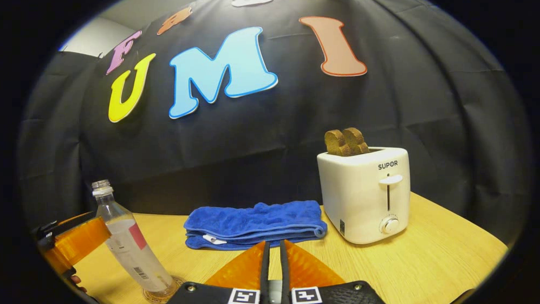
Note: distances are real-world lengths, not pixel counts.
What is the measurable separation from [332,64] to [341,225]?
1.514 ft

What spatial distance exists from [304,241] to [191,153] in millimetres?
378

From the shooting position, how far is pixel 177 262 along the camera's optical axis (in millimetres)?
221

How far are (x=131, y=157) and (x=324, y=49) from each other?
0.757 m

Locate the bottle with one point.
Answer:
[128,245]

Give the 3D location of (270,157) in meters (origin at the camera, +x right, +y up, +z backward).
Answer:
(0.001, -0.017, -0.433)

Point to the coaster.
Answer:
(164, 299)

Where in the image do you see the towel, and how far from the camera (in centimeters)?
(256, 225), 31.5 centimeters

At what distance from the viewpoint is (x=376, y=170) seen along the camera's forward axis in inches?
7.70

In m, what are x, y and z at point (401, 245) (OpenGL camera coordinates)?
(0.197, -0.152, -0.167)

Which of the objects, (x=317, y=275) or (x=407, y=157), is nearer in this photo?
(x=317, y=275)

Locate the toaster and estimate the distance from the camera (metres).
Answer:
(366, 195), 0.200 metres

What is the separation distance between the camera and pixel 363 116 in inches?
16.37

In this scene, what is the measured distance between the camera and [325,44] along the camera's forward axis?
0.417 meters

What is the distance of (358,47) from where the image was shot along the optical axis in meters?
0.411

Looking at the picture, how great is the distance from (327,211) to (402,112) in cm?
38.8

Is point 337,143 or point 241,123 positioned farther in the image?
point 241,123

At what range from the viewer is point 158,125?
46.3cm

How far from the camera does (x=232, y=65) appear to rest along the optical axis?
0.425 m

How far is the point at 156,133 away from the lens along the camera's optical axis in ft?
1.526

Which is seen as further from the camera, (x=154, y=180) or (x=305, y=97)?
(x=154, y=180)
